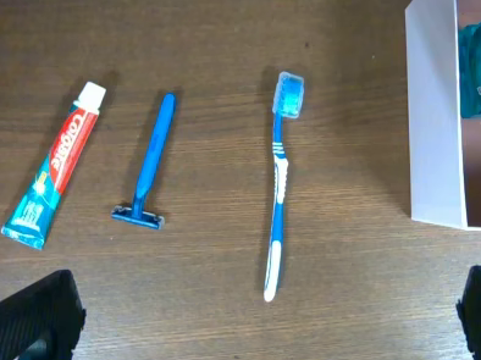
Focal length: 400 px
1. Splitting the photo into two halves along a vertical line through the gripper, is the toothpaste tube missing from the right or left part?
right
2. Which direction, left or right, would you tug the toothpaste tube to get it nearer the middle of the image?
right
